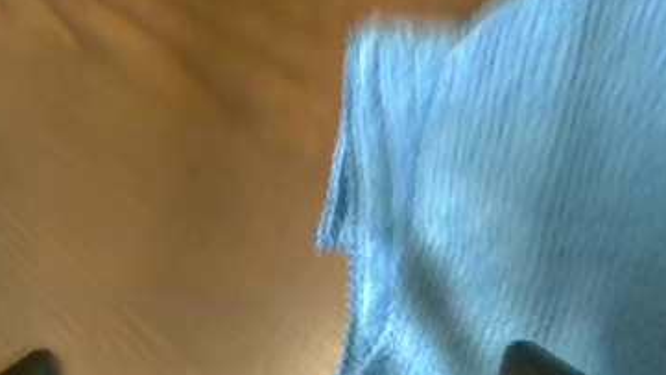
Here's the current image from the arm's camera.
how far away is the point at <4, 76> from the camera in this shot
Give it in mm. Roughly 267 millimeters from the viewpoint.
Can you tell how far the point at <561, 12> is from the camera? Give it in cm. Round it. The camera is 13 centimeters from the point at <561, 12>.
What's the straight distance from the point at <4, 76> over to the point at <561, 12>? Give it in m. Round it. Best guess: 0.24 meters.
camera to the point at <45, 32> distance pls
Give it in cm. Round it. Roughly 26 centimeters from the viewpoint.
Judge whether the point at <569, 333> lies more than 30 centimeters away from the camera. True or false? false
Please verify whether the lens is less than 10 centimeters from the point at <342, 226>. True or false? false
